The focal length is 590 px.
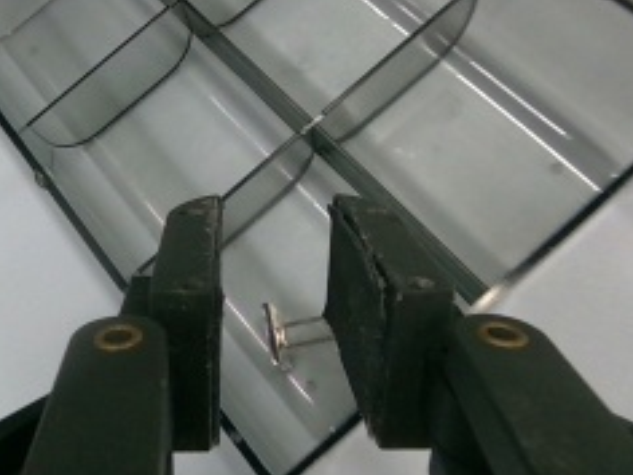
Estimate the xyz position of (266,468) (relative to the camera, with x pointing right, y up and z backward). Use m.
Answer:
(-0.013, -0.060, -0.152)

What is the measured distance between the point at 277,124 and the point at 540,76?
76mm

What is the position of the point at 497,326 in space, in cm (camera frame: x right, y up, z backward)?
(2.2, -1.1, -7.6)

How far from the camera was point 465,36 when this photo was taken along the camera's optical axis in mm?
180

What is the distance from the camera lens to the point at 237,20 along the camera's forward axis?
19.1cm

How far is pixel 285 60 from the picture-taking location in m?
0.185

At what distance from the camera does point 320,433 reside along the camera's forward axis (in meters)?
0.152

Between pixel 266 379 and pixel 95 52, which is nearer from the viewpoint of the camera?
pixel 266 379

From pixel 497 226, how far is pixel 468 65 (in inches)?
1.97

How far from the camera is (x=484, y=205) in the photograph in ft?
0.543

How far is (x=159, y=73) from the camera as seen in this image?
0.605 feet

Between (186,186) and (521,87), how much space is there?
0.334 feet

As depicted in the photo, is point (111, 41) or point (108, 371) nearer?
point (108, 371)

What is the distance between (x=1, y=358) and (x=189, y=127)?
0.302ft

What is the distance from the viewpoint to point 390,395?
0.082 m

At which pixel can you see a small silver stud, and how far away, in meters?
(285, 334), 0.160 meters

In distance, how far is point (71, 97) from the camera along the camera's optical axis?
164 mm

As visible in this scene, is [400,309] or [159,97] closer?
[400,309]
